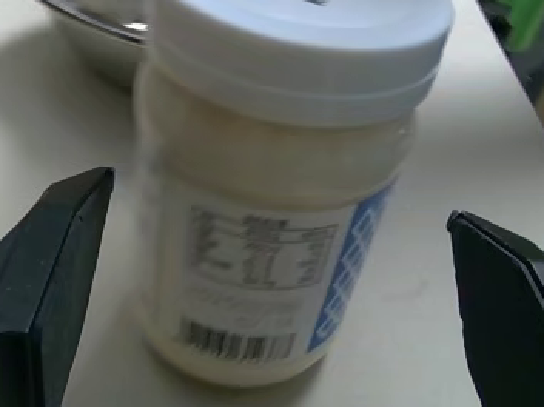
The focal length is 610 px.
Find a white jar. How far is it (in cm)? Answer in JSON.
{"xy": [296, 40], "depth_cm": 10.0}
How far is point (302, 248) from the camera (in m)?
0.13
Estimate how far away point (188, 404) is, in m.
0.16
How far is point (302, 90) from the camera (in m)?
0.10
